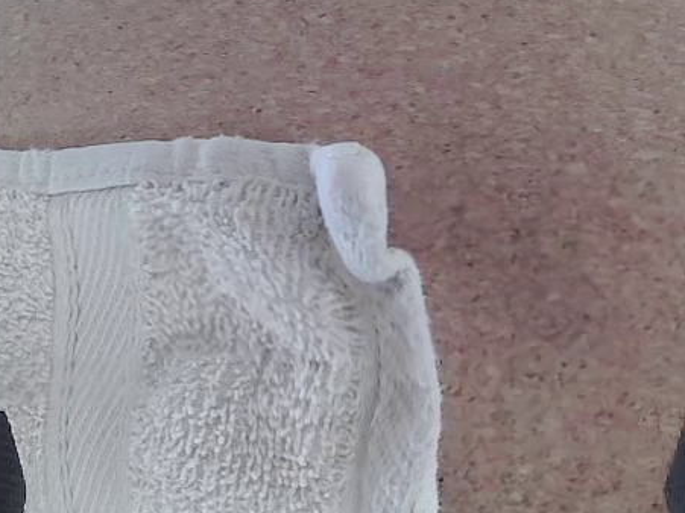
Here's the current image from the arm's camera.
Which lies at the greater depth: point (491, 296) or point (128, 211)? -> In this photo, of point (491, 296) and point (128, 211), the more distant one is point (128, 211).
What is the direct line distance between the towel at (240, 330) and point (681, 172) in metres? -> The direct distance between the towel at (240, 330) and point (681, 172) works out to 0.082m.
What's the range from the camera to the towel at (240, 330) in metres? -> The camera is separated from the towel at (240, 330) by 0.151m.
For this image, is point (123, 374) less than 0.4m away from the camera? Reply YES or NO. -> YES
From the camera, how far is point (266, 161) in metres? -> The distance between the lens and point (266, 161) is 0.148m.
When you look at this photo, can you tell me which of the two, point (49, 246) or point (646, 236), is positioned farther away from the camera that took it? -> Of point (49, 246) and point (646, 236), the more remote from the camera is point (49, 246).
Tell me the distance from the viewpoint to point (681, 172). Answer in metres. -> From where the picture was taken, point (681, 172) is about 0.121m away.
